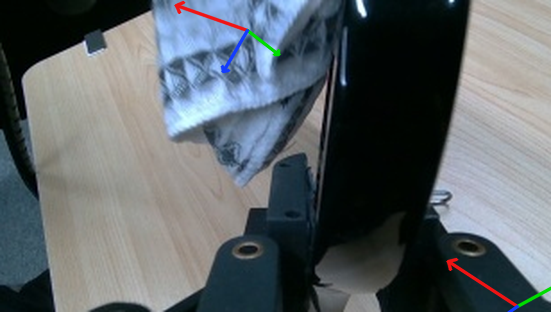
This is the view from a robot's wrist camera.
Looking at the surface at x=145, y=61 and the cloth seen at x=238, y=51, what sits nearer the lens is the cloth seen at x=238, y=51.
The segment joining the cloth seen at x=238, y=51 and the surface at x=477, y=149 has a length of 191 mm.
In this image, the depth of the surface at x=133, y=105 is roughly 376 mm.
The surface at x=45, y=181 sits 337 mm from the camera.
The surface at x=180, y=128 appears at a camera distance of 147 mm.
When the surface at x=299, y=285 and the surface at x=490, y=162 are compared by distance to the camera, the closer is the surface at x=299, y=285.
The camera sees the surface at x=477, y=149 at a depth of 255 mm.
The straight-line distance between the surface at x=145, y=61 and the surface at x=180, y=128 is 303 mm.
